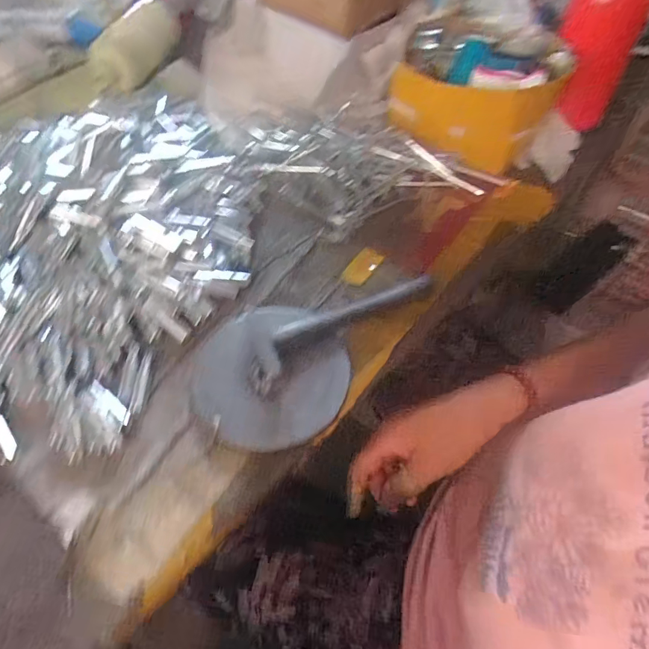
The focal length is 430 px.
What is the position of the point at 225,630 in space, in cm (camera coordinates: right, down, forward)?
(-9.8, 30.2, 42.6)

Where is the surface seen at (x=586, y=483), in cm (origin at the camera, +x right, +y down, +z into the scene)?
(16.5, 10.0, 27.1)

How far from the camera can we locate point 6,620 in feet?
0.915

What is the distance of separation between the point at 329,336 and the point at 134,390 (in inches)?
6.59

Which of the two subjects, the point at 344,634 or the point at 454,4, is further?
the point at 454,4

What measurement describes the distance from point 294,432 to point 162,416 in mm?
106

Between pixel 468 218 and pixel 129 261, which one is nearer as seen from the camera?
pixel 129 261

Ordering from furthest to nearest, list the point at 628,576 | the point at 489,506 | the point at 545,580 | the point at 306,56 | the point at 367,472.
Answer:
the point at 306,56 → the point at 367,472 → the point at 489,506 → the point at 545,580 → the point at 628,576

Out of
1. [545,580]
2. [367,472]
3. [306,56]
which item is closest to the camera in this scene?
[545,580]

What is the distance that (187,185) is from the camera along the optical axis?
0.438 meters

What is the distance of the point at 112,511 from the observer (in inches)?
11.91

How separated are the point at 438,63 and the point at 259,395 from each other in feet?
1.460

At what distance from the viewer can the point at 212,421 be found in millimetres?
336

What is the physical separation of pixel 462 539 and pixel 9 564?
0.336m

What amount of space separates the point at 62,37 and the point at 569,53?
0.667 meters

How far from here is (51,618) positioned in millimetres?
278

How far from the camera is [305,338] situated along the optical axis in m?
0.369

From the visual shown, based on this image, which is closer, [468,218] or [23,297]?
[23,297]

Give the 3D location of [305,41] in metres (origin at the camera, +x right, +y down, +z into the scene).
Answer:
(-0.025, -0.374, 0.572)

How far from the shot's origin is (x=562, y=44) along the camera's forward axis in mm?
467

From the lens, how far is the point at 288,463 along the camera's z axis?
33.4 cm

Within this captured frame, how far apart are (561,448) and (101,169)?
49.0 cm

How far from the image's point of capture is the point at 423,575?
0.384 meters
